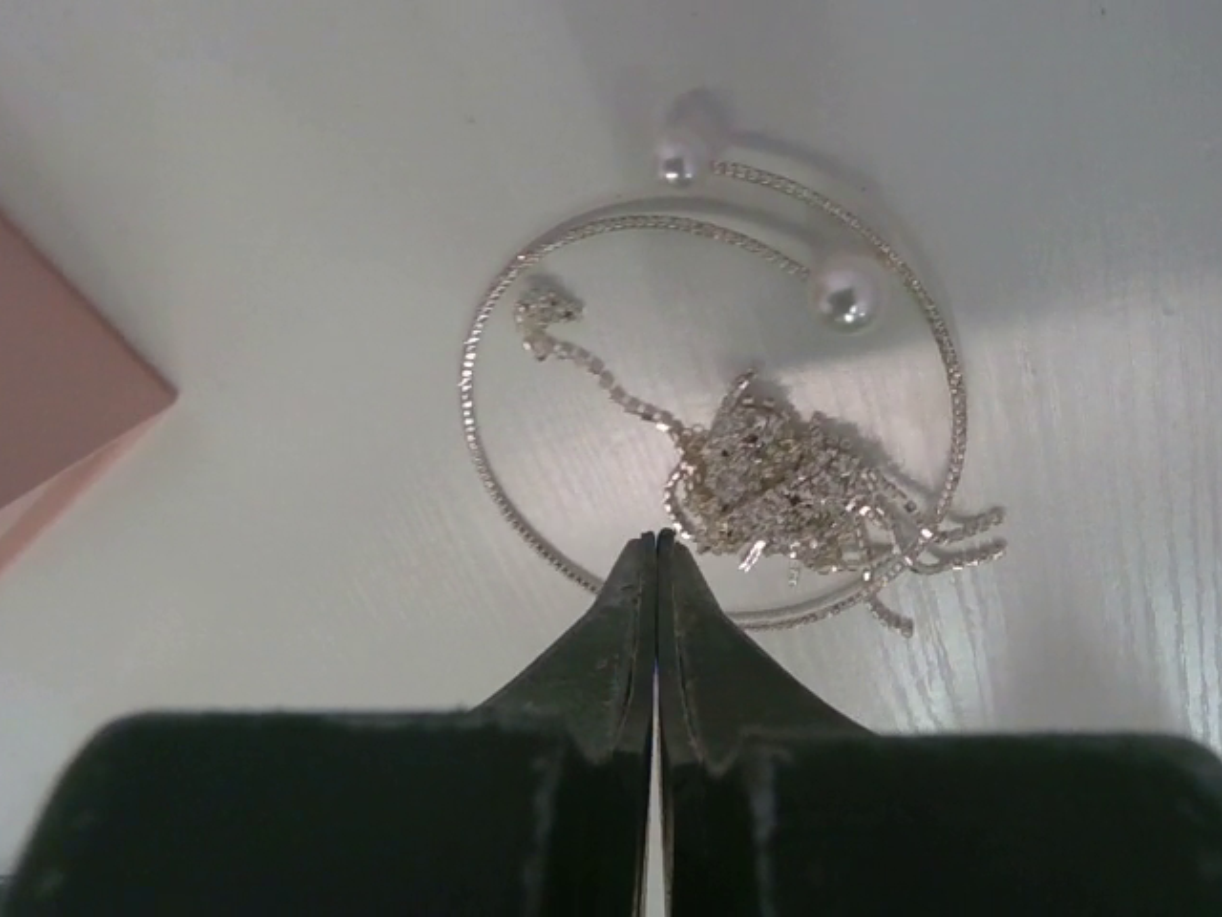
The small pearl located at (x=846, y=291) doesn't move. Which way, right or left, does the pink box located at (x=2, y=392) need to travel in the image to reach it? Right
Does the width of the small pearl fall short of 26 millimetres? Yes
